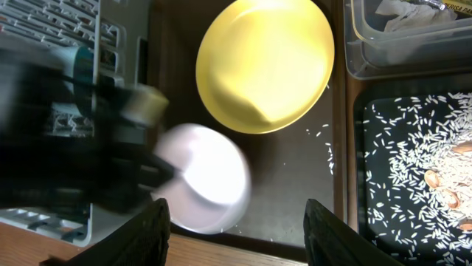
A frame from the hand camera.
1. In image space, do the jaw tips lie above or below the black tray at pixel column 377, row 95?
The jaw tips appear below the black tray at pixel column 377, row 95 in the photo.
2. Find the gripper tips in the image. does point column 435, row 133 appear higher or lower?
Point column 435, row 133 is higher in the image.
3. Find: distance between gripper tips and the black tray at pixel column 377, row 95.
0.241 m in a straight line.
